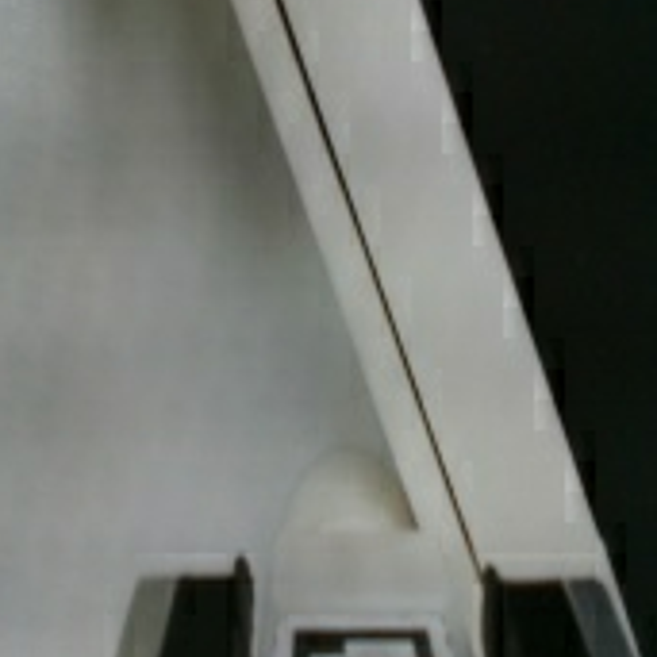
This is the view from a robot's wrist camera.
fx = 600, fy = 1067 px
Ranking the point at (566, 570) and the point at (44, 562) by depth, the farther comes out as the point at (44, 562).
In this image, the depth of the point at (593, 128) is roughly 13.4cm.
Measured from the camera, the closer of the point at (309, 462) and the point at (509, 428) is the point at (509, 428).
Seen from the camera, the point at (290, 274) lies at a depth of 13.6cm.
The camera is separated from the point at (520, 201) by 13.6cm.
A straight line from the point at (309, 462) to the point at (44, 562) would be 6.4cm long.
